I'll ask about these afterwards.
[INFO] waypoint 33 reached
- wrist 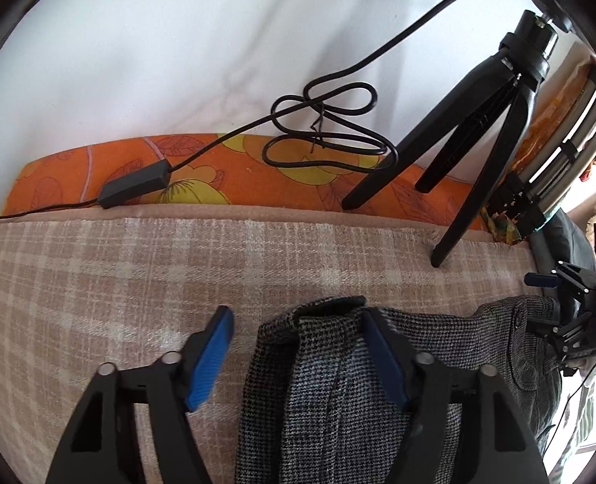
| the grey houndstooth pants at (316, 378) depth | 0.098m |
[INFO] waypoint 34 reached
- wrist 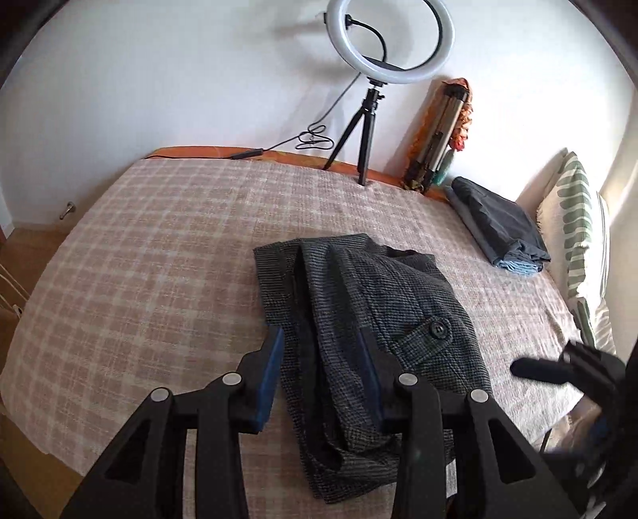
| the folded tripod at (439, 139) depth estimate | 0.457m |
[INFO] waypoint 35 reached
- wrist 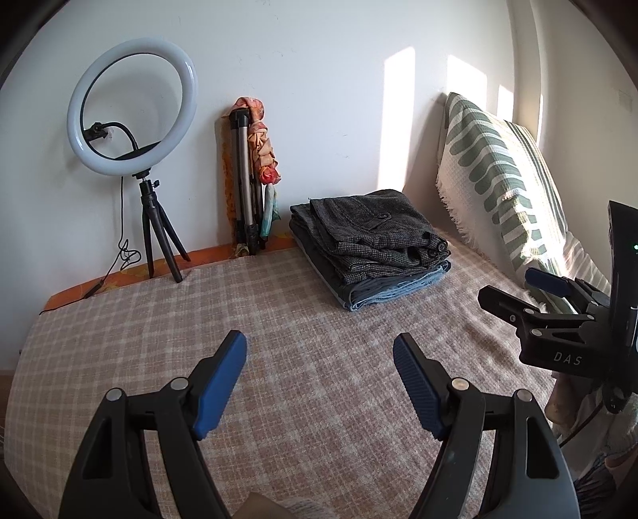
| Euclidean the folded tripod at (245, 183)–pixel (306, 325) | 0.275m |
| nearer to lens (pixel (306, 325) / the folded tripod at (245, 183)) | pixel (306, 325) |
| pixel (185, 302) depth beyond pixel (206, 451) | 0.192m |
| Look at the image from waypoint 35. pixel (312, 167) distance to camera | 0.526m |
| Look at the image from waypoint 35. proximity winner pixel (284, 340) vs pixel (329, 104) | pixel (284, 340) |
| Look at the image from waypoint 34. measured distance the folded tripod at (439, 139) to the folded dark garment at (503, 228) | 0.249m |
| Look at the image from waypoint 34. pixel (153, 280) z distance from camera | 0.223m |
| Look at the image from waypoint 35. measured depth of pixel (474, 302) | 0.383m |
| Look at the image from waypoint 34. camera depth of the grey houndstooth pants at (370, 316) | 0.198m |
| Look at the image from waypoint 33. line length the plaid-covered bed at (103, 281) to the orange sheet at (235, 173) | 0.126m |
